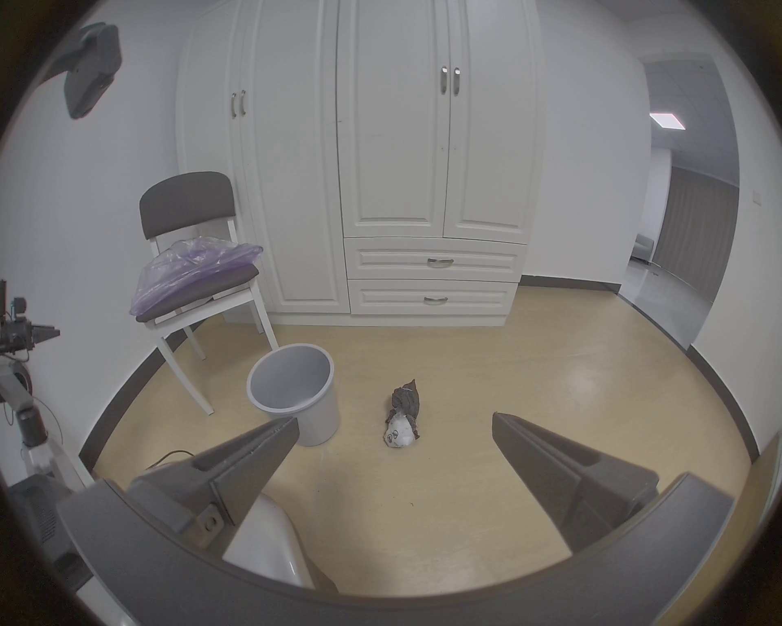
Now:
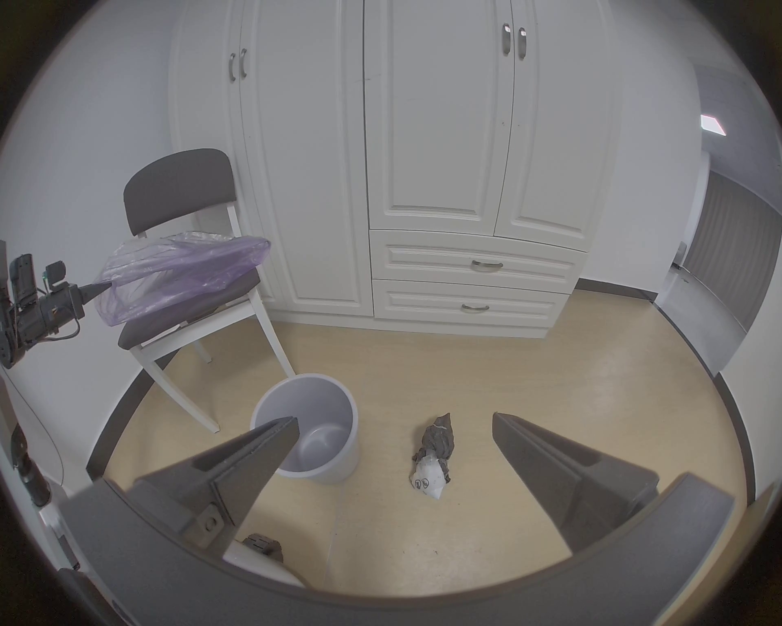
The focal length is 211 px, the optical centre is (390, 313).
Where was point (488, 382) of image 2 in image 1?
[452, 361]
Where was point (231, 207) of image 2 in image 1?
[231, 221]
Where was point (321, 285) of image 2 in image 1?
[305, 287]
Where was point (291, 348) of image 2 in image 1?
[278, 343]
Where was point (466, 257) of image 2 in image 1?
[422, 256]
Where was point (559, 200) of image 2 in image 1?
[495, 203]
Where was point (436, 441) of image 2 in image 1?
[402, 399]
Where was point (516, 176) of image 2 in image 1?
[456, 188]
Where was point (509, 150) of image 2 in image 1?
[449, 169]
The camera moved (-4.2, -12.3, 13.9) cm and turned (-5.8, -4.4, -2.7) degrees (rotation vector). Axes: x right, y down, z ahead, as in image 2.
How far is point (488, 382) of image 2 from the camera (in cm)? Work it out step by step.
In image 1: (452, 361)
Lens distortion: too large to triangulate
Estimated depth: about 70.5 cm
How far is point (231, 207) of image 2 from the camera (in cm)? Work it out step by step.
In image 1: (231, 221)
Lens distortion: too large to triangulate
Estimated depth: about 56.9 cm
